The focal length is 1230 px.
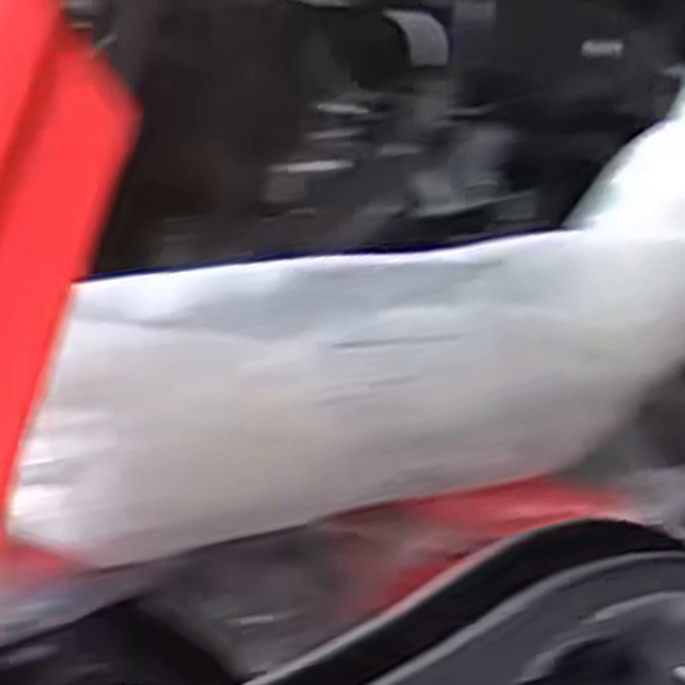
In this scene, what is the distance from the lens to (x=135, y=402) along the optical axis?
1.312ft

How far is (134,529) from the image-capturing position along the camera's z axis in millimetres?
413

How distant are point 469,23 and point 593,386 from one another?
194mm

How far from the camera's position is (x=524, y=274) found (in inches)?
16.74

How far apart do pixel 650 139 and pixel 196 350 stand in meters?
0.211

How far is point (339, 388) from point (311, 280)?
40 millimetres

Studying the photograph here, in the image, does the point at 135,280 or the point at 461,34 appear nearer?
the point at 135,280

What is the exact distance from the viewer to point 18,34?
13.5cm

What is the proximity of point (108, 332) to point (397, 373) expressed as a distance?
9.8 cm

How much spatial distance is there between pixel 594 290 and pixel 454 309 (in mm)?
58

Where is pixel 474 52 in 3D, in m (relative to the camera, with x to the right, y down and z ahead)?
(0.057, -0.124, 0.544)

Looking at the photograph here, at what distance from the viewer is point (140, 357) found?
0.395 meters

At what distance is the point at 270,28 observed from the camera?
578 mm

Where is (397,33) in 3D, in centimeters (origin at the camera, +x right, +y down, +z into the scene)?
(2.5, -13.7, 56.1)

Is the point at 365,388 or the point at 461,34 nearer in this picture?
the point at 365,388

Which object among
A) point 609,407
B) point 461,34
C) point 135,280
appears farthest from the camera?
point 461,34

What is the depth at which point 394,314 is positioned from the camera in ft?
1.347

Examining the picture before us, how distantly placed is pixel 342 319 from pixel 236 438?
0.055m

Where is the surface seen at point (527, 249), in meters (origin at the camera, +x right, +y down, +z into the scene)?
(0.065, -0.032, 0.436)

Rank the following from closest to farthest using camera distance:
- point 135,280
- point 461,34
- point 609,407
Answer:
point 135,280, point 609,407, point 461,34

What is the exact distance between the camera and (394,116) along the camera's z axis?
0.562 m

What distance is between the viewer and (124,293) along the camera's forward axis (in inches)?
15.24
